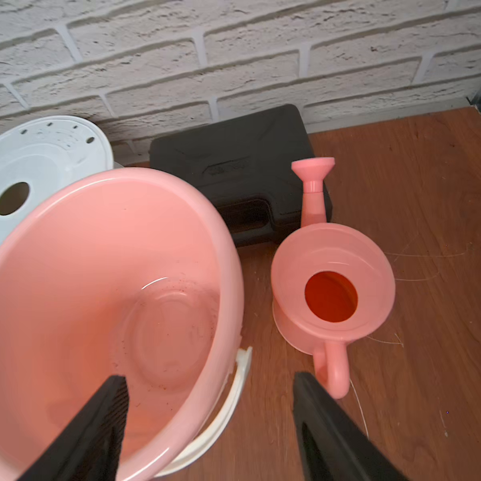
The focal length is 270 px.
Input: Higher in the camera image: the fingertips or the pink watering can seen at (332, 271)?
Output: the pink watering can seen at (332, 271)
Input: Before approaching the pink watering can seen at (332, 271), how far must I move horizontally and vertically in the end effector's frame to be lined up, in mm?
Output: 101 to the right / 39 down
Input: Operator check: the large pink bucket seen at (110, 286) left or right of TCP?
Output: left
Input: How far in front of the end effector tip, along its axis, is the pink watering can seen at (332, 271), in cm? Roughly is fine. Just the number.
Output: 13
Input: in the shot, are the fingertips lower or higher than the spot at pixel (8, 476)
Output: higher
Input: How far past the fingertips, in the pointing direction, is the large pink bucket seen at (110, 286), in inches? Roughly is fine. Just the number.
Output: 7
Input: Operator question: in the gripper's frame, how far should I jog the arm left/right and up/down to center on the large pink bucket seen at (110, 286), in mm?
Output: 111 to the left / 88 down
